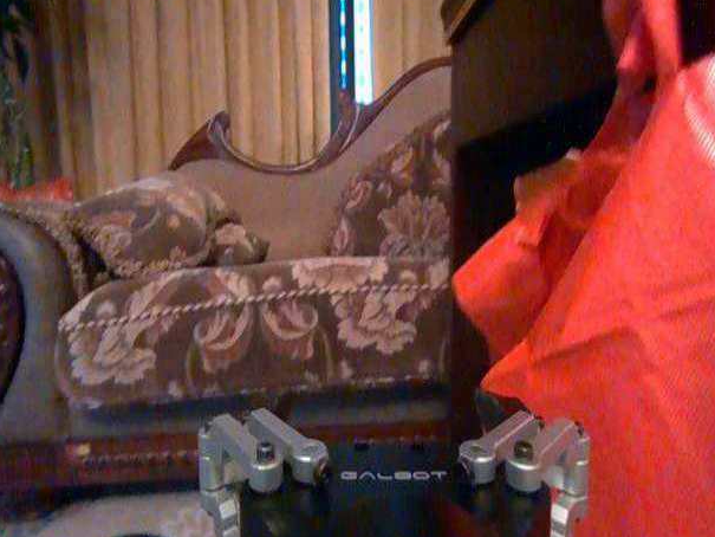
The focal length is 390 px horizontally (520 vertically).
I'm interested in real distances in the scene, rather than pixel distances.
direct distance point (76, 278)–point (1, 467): 39 cm
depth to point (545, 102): 34 cm
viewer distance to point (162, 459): 97 cm
